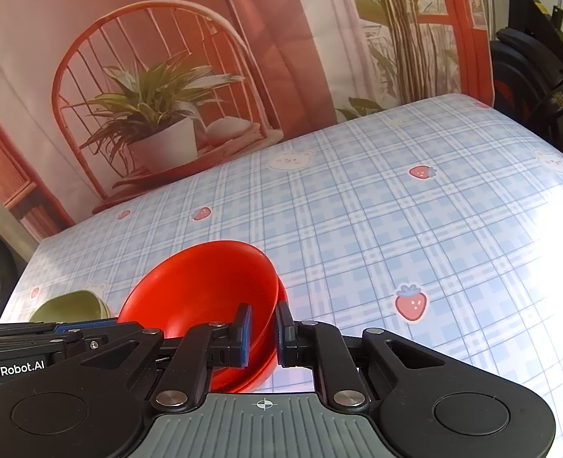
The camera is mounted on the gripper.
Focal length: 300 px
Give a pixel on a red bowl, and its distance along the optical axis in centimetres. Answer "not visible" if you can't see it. (203, 288), 19.6 cm
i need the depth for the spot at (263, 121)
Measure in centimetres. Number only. 55.7
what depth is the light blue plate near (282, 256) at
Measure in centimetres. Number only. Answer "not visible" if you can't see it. not visible
